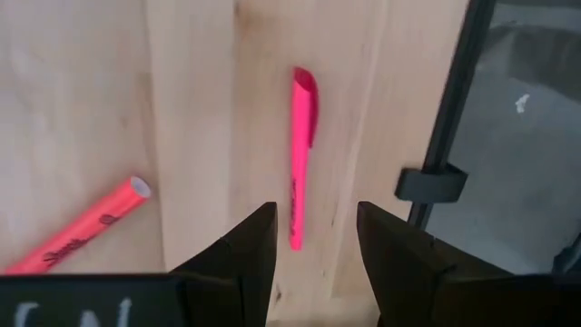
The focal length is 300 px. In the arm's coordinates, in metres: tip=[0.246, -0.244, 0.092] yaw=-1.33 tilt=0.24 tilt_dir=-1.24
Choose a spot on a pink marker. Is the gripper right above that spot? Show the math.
Pink marker: at (302, 154)
Where the gripper would land: (273, 148)
Offset right in the picture ≈ 0.020 m
Offset up in the picture ≈ -0.004 m
Picture right, in the arm's axes = (cos(yaw), sin(yaw)) = (cos(-1.33), sin(-1.33)) = (0.238, -0.971)
Picture up, in the arm's axes = (-sin(yaw), cos(yaw)) = (0.971, 0.238)
Move = offset right × picture right + offset up × picture up = 0.020 × (0.238, -0.971) + (-0.004) × (0.971, 0.238) = (0.001, -0.020) m
Goal = tip + move = (0.246, -0.244) + (0.001, -0.020) = (0.247, -0.264) m
Distance to move = √(0.001² + (-0.020)²) = 0.02002 m
Lined up (within 0.02 m)? 0.02002 ≥ 0.02, so no
